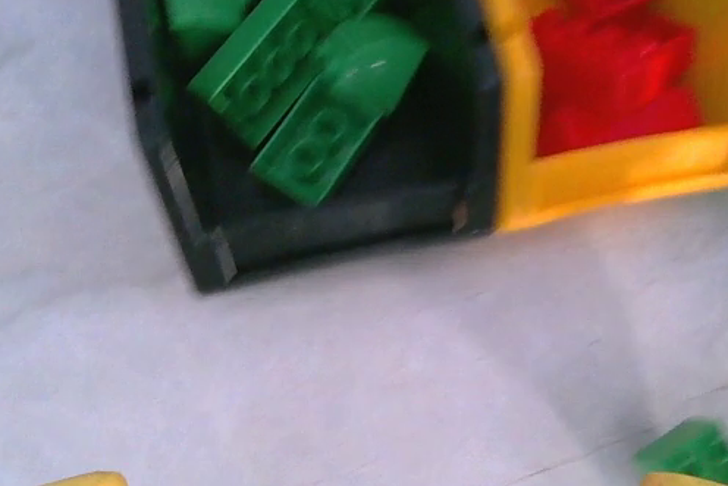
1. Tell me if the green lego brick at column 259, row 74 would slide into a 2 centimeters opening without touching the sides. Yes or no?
No
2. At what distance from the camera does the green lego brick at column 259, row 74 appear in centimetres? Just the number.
23.7
